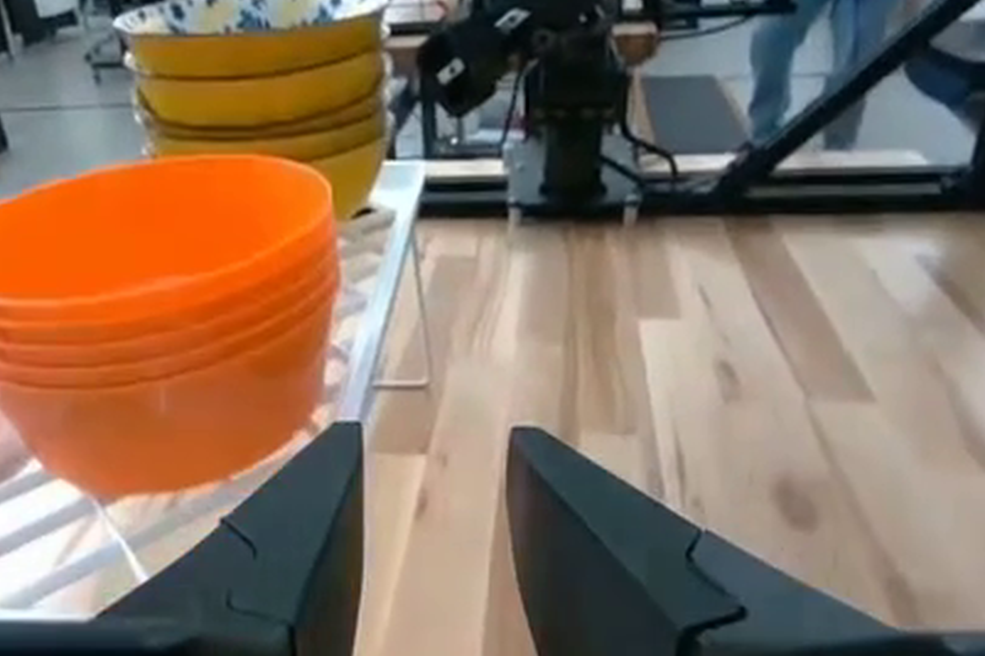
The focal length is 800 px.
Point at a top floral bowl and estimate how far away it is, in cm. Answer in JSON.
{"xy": [264, 38], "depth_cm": 30.9}
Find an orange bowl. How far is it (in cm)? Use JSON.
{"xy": [138, 244], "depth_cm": 29.2}
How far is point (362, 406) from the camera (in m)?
0.270
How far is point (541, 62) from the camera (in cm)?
71.6
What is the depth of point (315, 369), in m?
0.244
